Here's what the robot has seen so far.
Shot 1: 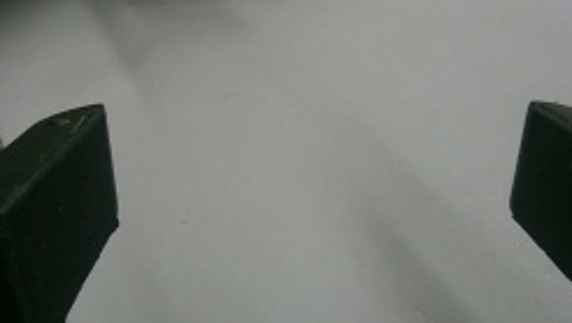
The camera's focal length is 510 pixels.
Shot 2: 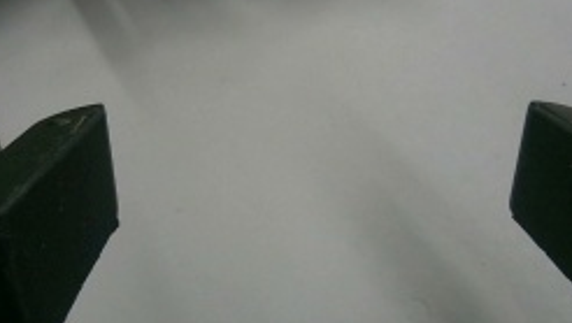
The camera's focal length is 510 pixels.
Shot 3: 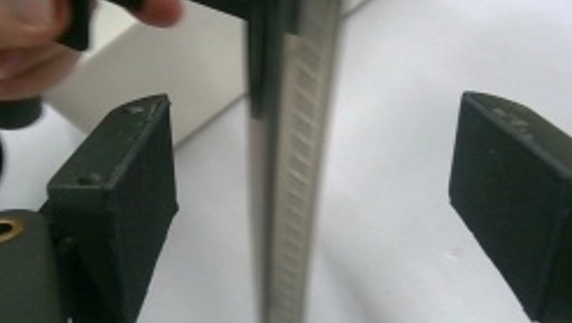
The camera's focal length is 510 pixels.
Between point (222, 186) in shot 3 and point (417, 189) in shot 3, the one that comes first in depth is point (417, 189) in shot 3.
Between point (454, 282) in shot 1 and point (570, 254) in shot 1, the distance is 7.1 centimeters.
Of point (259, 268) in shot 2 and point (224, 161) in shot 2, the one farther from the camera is point (224, 161) in shot 2.
